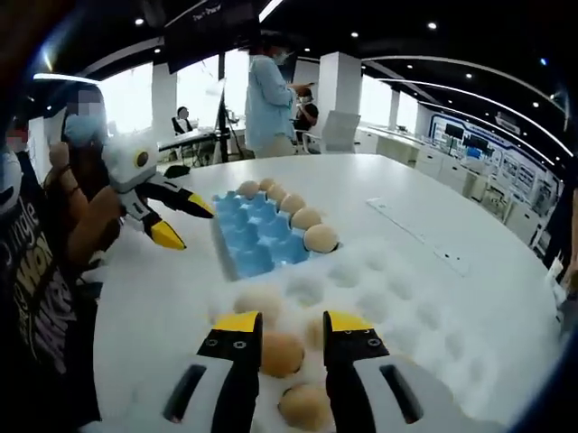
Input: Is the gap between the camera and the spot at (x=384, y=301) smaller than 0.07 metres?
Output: no
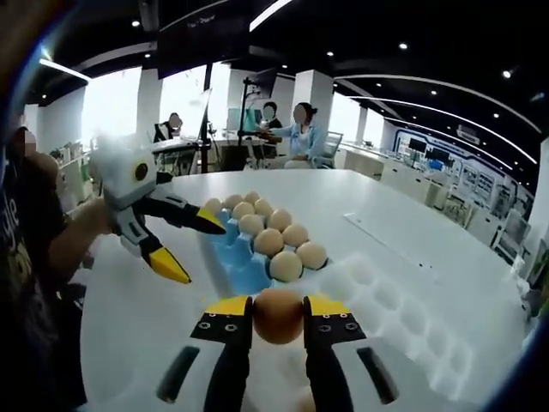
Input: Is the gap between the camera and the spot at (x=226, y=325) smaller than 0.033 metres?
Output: no
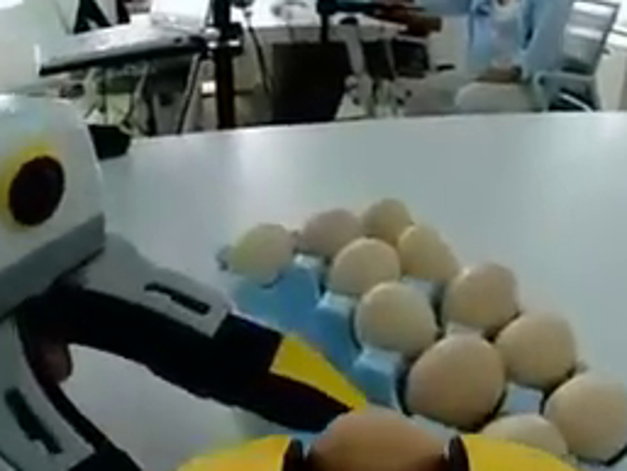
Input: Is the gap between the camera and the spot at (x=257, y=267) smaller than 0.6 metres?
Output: yes
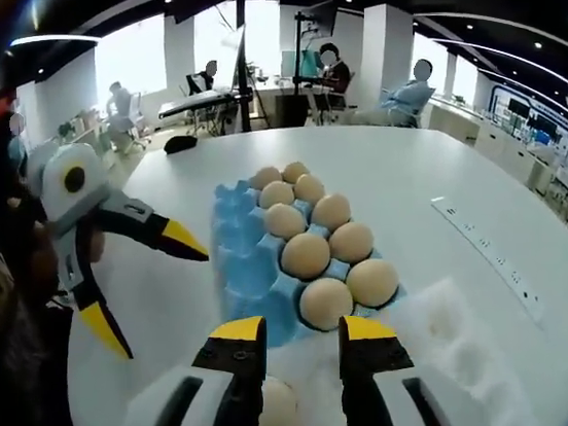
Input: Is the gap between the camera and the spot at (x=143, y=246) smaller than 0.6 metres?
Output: yes
